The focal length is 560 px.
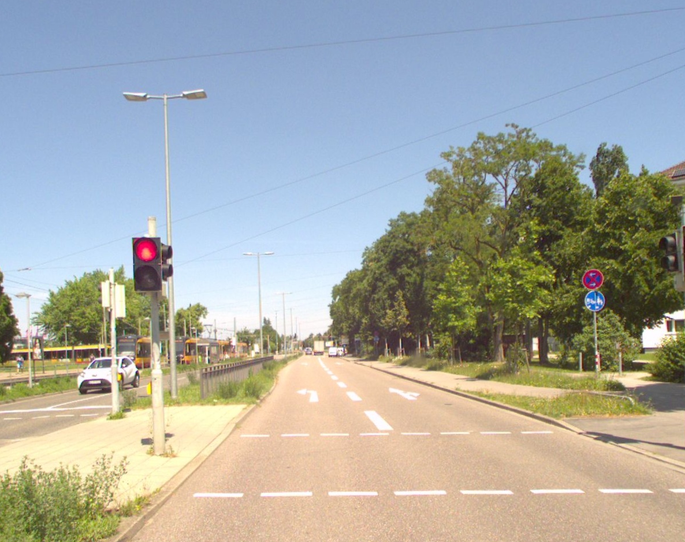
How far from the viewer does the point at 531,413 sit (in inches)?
463

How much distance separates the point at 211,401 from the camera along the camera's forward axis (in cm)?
1453

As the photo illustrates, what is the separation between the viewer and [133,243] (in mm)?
7514

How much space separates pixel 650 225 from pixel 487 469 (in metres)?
25.9

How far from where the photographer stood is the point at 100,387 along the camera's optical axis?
72.6 ft

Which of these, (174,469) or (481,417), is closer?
(174,469)

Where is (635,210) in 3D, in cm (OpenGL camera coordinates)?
(1427, 277, -2943)

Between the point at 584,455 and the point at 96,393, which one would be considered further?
the point at 96,393

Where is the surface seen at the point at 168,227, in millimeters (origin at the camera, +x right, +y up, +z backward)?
(-4932, 1168, -15678)

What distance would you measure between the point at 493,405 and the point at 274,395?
7.39 m

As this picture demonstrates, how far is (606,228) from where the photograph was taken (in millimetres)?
31177

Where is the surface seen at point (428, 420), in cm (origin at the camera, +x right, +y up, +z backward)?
(173, -303, -1135)

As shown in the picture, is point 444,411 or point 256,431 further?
point 444,411

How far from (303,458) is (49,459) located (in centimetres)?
344

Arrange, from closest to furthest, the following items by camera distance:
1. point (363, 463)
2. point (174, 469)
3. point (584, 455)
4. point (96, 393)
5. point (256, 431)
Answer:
point (174, 469) → point (363, 463) → point (584, 455) → point (256, 431) → point (96, 393)

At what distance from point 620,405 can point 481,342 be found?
107 ft

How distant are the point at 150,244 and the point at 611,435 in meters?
7.81

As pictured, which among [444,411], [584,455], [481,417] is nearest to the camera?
[584,455]

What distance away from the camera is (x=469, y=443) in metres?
8.58

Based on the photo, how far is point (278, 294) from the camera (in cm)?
7119

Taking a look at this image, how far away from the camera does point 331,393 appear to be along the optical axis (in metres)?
18.8

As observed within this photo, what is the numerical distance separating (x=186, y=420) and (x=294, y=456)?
4221mm

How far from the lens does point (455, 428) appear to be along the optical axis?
33.1 ft
